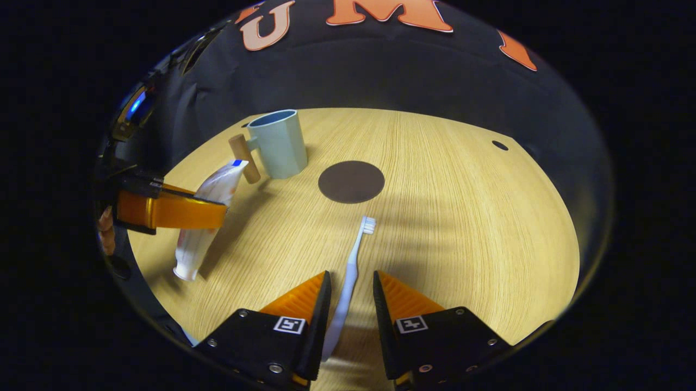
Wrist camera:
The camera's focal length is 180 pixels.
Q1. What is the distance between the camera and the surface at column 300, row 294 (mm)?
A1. 100 millimetres

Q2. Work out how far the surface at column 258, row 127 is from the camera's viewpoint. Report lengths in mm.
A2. 172 millimetres

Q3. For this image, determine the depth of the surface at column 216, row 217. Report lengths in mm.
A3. 126 millimetres

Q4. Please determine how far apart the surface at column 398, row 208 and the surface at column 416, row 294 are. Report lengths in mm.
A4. 118 millimetres

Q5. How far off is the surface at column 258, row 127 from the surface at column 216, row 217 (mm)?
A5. 126 millimetres

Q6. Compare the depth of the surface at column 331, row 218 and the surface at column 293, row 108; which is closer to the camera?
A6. The surface at column 331, row 218

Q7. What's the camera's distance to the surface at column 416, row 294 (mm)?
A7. 95 millimetres

